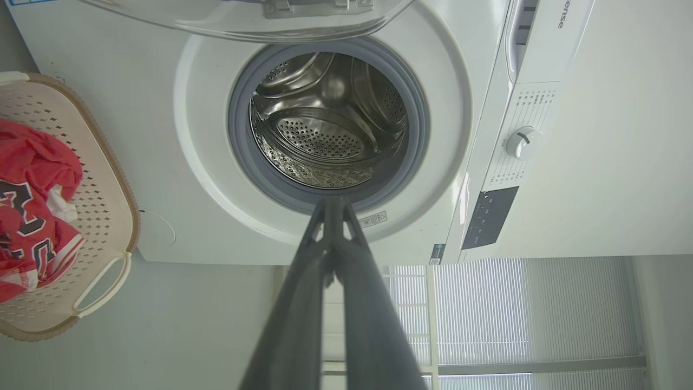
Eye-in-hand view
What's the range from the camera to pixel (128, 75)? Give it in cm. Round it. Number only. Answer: 39
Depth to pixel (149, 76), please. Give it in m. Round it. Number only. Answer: 0.39
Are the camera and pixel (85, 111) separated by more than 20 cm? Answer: Yes.
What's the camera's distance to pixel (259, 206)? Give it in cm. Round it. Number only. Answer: 54
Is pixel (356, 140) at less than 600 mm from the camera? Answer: No.
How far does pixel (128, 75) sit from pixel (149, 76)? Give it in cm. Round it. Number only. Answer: 3
